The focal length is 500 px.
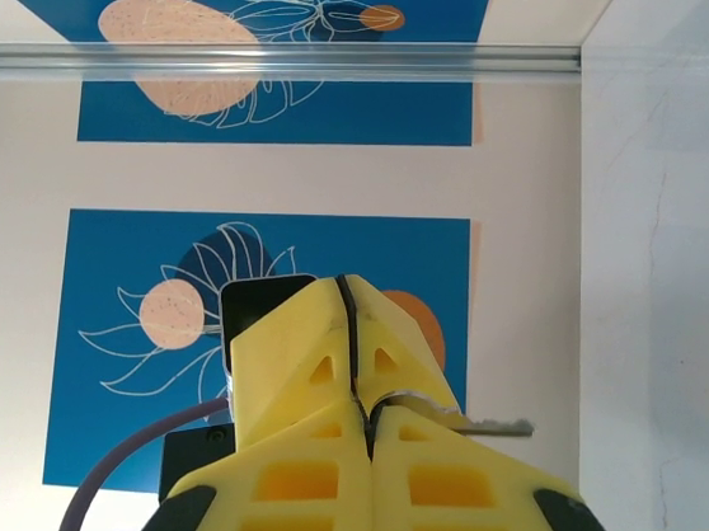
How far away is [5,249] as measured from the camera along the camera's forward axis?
31.42 inches

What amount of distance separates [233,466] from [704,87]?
43.0 cm

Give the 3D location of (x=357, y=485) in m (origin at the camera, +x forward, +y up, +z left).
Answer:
(0.065, -0.028, 0.000)

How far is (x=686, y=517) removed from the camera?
0.367 m

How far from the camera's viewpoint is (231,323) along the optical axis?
0.195 m

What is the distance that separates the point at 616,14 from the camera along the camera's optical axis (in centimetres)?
51.9

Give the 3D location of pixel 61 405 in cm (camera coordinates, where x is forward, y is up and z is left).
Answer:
(76.6, -21.3, 44.3)

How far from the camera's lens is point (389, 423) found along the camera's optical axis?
0.083 meters

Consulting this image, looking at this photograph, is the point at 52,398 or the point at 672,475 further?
the point at 52,398

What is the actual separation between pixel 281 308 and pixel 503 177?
65.4 cm

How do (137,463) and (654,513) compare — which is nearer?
(654,513)

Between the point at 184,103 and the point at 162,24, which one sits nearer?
the point at 162,24

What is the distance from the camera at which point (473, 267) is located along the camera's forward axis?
0.706 m

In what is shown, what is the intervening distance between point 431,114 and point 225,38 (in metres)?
0.322

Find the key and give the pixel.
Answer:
(491,427)

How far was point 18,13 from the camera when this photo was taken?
2.283 ft

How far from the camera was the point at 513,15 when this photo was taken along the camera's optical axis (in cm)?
62.3

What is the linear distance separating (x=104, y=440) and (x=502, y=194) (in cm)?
68.8
